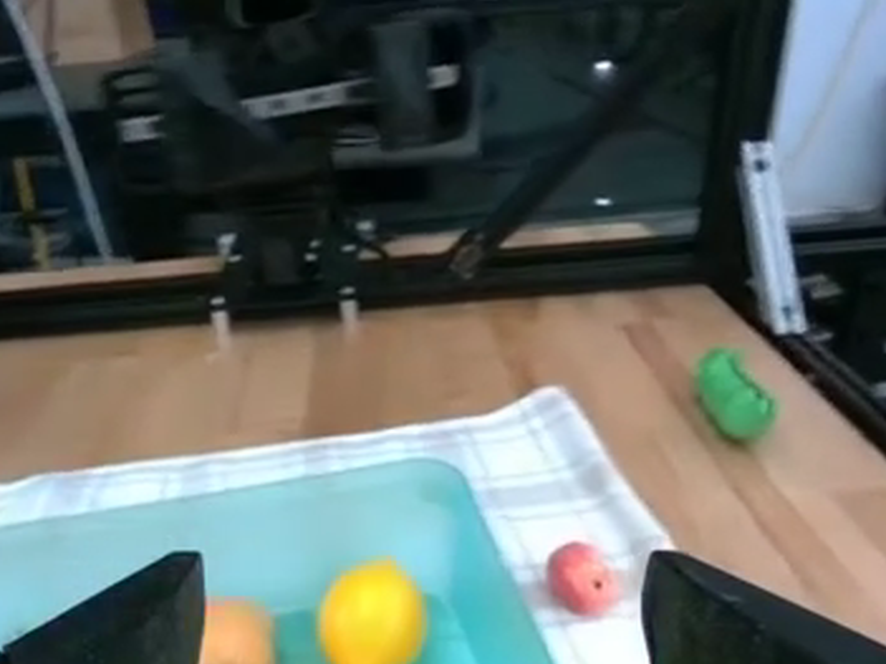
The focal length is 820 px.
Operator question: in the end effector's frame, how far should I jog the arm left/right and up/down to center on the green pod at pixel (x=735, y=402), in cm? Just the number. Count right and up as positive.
[20.8, -7.7]
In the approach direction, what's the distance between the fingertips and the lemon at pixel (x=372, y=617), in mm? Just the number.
183
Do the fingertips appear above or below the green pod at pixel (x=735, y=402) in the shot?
below
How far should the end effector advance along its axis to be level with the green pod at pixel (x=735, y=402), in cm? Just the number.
35.4
